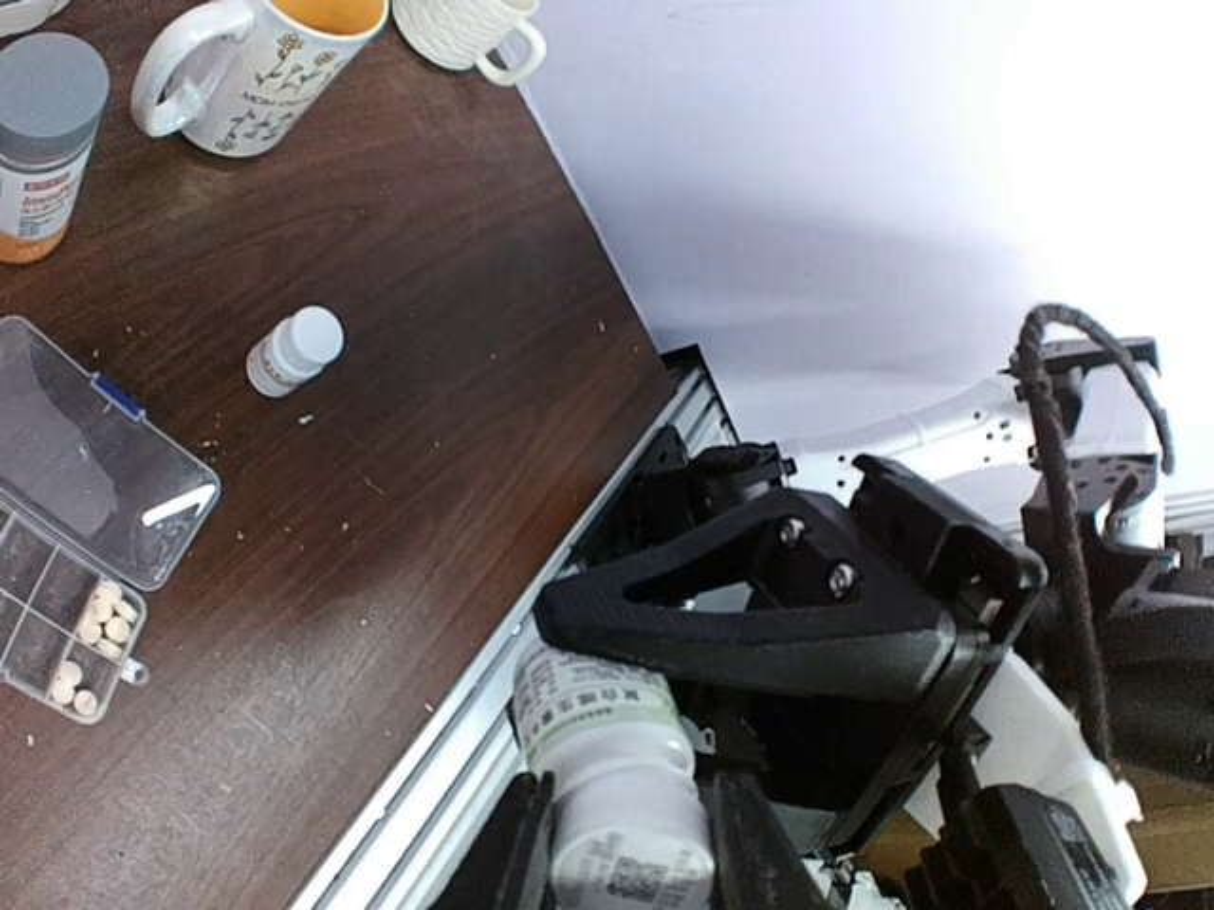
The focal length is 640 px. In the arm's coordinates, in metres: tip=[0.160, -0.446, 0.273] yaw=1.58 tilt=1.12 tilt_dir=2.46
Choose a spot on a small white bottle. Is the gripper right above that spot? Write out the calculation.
Small white bottle: pixel (596, 721)
Where the gripper would land: (630, 804)
Offset right in the picture ~ -0.001 m
Offset up in the picture ~ 0.014 m
Picture right, in the arm's axes = (cos(yaw), sin(yaw)) = (cos(1.58), sin(1.58)) = (-0.009, 1.000)
Picture up, in the arm's axes = (-sin(yaw), cos(yaw)) = (-1.000, -0.009)
Move = offset right * picture right + offset up * picture up = -0.001 * (-0.009, 1.000) + 0.014 * (-1.000, -0.009) = (-0.014, -0.001) m
Goal = tip + move = (0.160, -0.446) + (-0.014, -0.001) = (0.146, -0.447) m
Distance to move = sqrt((-0.014)**2 + (-0.001)**2) = 0.014 m
Lined up (within 0.02 m)? 0.014 < 0.02, so yes
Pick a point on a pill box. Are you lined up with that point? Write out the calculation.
Pill box: pixel (107, 501)
Where the gripper would land: (630, 804)
Offset right in the picture ~ -0.055 m
Offset up in the picture ~ 0.081 m
Picture right, in the arm's axes = (cos(yaw), sin(yaw)) = (cos(1.58), sin(1.58)) = (-0.009, 1.000)
Picture up, in the arm's axes = (-sin(yaw), cos(yaw)) = (-1.000, -0.009)
Move = offset right * picture right + offset up * picture up = -0.055 * (-0.009, 1.000) + 0.081 * (-1.000, -0.009) = (-0.081, -0.056) m
Goal = tip + move = (0.160, -0.446) + (-0.081, -0.056) = (0.079, -0.502) m
Distance to move = sqrt((-0.081)**2 + (-0.056)**2) = 0.098 m
Lined up (within 0.02 m)? 0.098 >= 0.02, so no
